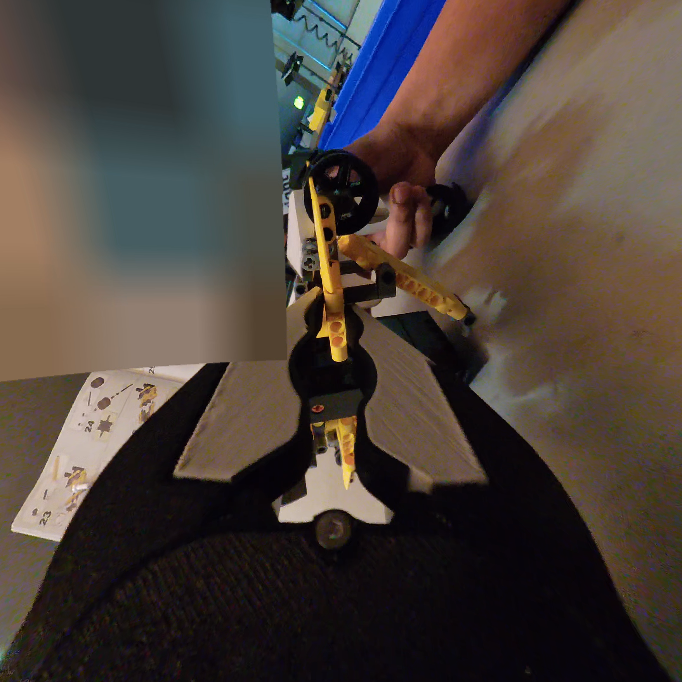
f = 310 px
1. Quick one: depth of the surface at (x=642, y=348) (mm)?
117 mm
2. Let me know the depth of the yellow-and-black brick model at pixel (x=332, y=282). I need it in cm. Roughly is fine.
12 cm
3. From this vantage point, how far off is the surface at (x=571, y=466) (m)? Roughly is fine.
0.12 m
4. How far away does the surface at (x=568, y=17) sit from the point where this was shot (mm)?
222 mm
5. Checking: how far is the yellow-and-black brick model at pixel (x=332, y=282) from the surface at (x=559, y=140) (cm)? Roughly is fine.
18 cm
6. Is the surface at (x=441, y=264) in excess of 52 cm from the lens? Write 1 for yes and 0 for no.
0
